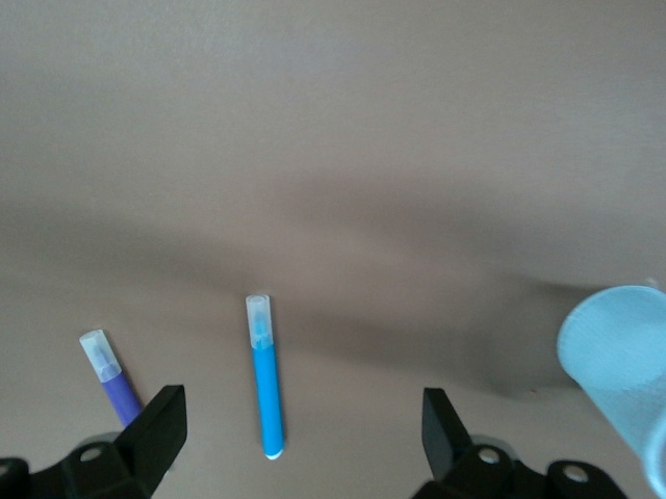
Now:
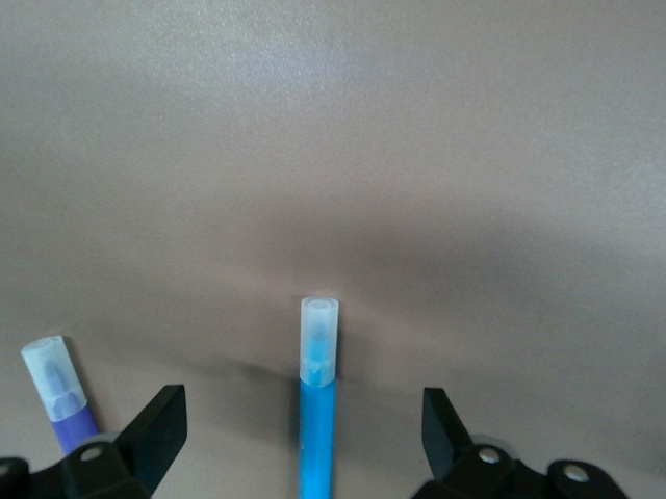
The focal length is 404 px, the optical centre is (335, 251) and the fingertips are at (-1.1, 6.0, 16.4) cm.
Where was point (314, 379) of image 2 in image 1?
[258, 345]
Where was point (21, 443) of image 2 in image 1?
[83, 399]
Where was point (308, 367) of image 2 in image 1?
[253, 337]
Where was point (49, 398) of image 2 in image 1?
[98, 368]
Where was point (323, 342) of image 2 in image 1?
[261, 322]
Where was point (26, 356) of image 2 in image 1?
[82, 342]
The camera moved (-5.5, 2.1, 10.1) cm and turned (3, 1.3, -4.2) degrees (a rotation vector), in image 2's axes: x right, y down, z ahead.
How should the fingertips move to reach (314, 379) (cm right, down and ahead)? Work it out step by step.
In image 1: (258, 345)
Lens distortion: small
Corrected for the turn = (258, 345) rotated by (-3, -1.3, 4.2) degrees = (240, 362)
Shift in x = 240 − 314 = -74 px
Pixels from centre = 240 − 335 = -95 px
Depth = (focal length × move right − pixels from centre × move ahead) / shift = (404 × (-5.5) − (-95) × 10.1) / (-74) = (-2222 − (-959.5)) / (-74) = -1262.5 / (-74) = 17.1 cm
Right of the camera = (x − centre x) × depth / focal length = (314 − 335) × 17.1 / 404 = -0.9 cm
Down from the camera = (y − centre y) × depth / focal length = (379 − 251) × 17.1 / 404 = 5.4 cm
Offset = (right, down, depth) − fingertips = (-0.9, 5.4, 17.1) − (-1.1, 6.0, 16.4) = (0.2, -0.6, 0.7) cm
Between the fingers? maybe
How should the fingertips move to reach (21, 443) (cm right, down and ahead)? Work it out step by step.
In image 1: (83, 399)
Lens distortion: small
Corrected for the turn = (83, 399) rotated by (-3, -1.3, 4.2) degrees = (53, 406)
Shift in y = 406 − 443 = -37 px
Pixels from centre = 406 − 251 = 155 px
Depth = (focal length × move down − pixels from centre × move ahead) / shift = (404 × 2.1 − 155 × 10.1) / (-37) = (848.4 − 1565.5) / (-37) = -717.1 / (-37) = 19.4 cm
Right of the camera ≈ -15.2 cm
Down from the camera ≈ 9.4 cm
Offset = (right, down, depth) − fingertips = (-15.2, 9.4, 19.4) − (-1.1, 6.0, 16.4) = (-14.1, 3.4, 3.0) cm
Between the fingers? no
